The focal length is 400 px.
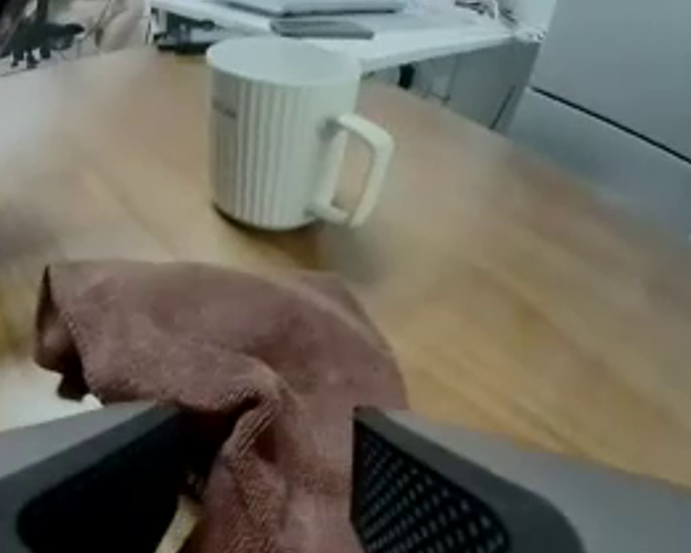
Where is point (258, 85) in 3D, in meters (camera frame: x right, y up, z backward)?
(-0.041, 0.094, -0.179)

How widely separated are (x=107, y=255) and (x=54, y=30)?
234.9 centimetres

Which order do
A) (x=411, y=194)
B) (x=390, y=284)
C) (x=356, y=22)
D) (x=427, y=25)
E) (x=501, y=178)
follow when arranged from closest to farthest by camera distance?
(x=390, y=284) < (x=411, y=194) < (x=501, y=178) < (x=356, y=22) < (x=427, y=25)

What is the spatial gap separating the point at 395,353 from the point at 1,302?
0.204 metres

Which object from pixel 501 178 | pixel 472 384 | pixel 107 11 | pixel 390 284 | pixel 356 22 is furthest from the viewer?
pixel 107 11

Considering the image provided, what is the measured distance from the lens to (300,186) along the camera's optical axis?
0.744 ft

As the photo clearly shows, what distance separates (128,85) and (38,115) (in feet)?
0.360

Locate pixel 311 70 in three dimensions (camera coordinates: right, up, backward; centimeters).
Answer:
(-1.8, 13.0, -23.1)

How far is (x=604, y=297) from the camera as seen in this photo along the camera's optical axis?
10.76 inches

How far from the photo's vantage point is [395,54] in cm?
52.9

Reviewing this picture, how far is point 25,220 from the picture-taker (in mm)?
197

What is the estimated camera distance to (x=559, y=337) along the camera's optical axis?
0.778ft

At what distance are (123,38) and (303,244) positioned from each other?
234.4 cm

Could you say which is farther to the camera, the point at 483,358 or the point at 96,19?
the point at 96,19

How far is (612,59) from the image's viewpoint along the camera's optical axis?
720 millimetres

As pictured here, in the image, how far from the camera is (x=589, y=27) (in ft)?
2.330

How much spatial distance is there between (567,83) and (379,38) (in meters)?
0.497

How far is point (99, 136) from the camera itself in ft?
0.914

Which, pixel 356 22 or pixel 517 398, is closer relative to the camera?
pixel 517 398

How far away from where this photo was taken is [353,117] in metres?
0.201

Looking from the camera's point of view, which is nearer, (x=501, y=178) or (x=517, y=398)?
(x=517, y=398)

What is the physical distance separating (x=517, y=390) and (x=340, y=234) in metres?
0.137

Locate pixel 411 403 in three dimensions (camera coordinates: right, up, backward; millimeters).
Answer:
(31, -58, -186)
